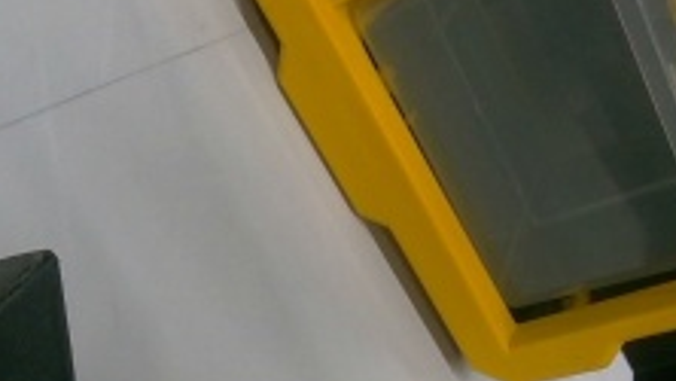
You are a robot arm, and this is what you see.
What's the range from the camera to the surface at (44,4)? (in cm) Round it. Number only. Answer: 15
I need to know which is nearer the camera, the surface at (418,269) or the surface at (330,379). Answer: surface at (330,379)
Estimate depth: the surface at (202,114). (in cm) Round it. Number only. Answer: 18
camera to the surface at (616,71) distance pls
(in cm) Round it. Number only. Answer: 18
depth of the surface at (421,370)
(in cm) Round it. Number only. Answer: 21
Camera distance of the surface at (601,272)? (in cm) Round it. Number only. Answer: 20
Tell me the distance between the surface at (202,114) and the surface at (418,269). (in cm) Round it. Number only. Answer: 9
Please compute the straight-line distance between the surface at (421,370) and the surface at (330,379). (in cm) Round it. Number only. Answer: 5
